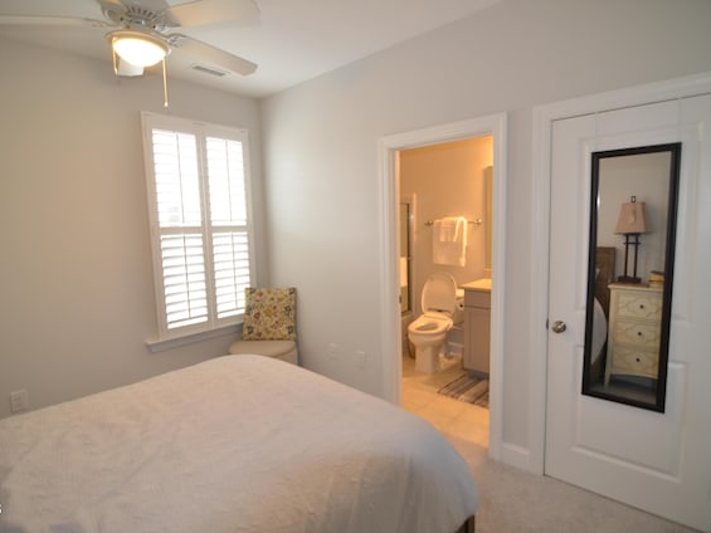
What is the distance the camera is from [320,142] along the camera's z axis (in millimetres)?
3173

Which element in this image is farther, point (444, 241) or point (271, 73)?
point (444, 241)

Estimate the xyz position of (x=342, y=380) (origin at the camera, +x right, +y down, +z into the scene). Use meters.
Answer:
(-0.10, 0.96, 3.25)

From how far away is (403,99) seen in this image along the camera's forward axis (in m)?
2.60

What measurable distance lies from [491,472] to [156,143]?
128 inches

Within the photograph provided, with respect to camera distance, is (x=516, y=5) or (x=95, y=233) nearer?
(x=516, y=5)

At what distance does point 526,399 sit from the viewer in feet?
7.39

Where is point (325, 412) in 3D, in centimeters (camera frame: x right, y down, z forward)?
(-12, 60, 156)

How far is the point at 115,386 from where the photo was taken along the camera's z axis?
2.86 metres

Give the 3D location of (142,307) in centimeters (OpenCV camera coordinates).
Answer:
(-164, 32, 299)

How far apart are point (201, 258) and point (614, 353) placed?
298cm

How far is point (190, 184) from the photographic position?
3149 mm

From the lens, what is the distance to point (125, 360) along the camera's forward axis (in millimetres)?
2915

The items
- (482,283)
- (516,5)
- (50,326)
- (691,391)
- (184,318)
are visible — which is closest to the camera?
(691,391)

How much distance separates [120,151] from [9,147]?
1.98 feet

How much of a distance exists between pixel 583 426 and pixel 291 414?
1608mm

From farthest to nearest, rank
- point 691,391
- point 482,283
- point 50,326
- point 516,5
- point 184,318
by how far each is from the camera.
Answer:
point 482,283 → point 184,318 → point 50,326 → point 516,5 → point 691,391

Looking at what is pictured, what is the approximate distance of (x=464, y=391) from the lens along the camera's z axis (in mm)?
3438

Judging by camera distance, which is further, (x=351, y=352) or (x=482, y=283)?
(x=482, y=283)

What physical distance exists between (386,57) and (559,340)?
7.02 feet

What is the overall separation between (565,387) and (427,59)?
215 cm

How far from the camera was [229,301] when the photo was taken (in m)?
3.47

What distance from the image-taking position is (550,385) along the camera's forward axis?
2.15 metres
